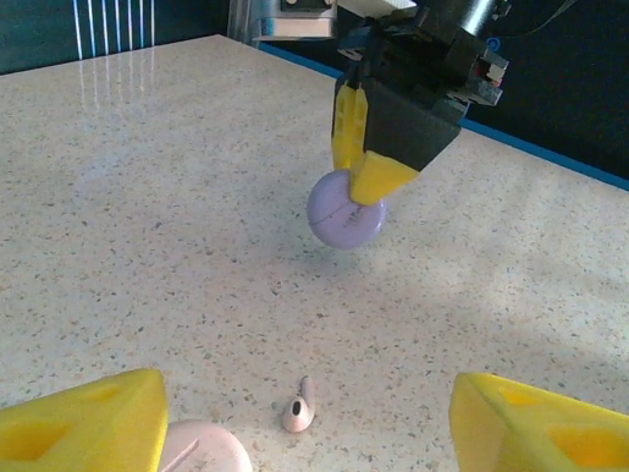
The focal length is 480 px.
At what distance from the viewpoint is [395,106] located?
0.815ft

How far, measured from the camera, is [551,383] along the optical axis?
27.8 cm

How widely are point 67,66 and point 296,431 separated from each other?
0.473m

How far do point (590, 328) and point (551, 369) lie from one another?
60mm

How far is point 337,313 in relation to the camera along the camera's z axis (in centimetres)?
29.0

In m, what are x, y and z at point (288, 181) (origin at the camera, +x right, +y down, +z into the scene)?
(-0.022, -0.046, 0.402)

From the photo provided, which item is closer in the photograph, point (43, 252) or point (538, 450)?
point (538, 450)

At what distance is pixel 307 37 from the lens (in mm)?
244

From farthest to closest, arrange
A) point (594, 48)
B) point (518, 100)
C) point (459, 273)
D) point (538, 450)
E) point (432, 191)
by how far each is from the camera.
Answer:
1. point (518, 100)
2. point (594, 48)
3. point (432, 191)
4. point (459, 273)
5. point (538, 450)

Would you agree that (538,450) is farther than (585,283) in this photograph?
No

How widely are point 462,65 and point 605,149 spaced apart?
432mm

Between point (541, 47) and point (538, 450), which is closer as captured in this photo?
point (538, 450)

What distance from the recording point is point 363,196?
27.8 centimetres

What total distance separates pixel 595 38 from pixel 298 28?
44.5cm

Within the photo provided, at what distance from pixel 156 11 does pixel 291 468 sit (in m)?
0.580

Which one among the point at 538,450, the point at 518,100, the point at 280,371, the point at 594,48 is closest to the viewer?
the point at 538,450

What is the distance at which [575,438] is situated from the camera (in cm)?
6.9

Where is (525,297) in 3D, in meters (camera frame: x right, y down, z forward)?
(0.148, 0.043, 0.337)

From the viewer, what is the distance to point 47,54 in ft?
1.624

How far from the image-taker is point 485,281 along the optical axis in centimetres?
34.3

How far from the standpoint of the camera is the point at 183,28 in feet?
2.120

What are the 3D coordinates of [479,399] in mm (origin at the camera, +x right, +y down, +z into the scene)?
(27, 27, 79)
